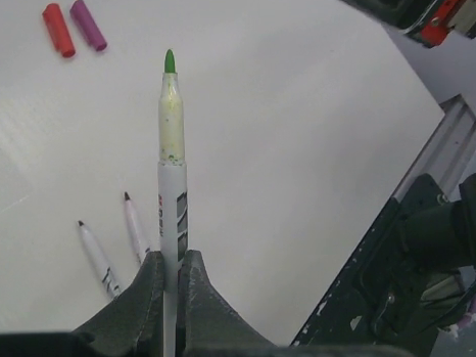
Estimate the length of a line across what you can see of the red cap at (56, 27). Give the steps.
True size ≈ 4.4 cm
Opposite edges: (48, 4), (68, 58)
Size in pixels = sqrt((68 - 48)^2 + (58 - 4)^2) = 58 px
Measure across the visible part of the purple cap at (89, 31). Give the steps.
True size ≈ 4.4 cm
Opposite edges: (73, 2), (100, 50)
Size in pixels = sqrt((100 - 73)^2 + (50 - 2)^2) = 55 px
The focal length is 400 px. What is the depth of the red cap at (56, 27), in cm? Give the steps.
Distance from the camera = focal length * true size / size in pixels = 400 * 4.4 / 58 = 30.3 cm
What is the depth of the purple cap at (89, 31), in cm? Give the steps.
Distance from the camera = focal length * true size / size in pixels = 400 * 4.4 / 55 = 32.0 cm
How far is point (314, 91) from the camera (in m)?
0.436
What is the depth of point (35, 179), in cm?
26.6
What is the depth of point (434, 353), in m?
0.398
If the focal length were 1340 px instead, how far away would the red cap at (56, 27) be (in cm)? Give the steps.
Distance from the camera = focal length * true size / size in pixels = 1340 * 4.4 / 58 = 101.7 cm
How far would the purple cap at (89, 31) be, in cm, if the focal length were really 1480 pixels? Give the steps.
Distance from the camera = focal length * true size / size in pixels = 1480 * 4.4 / 55 = 118.4 cm
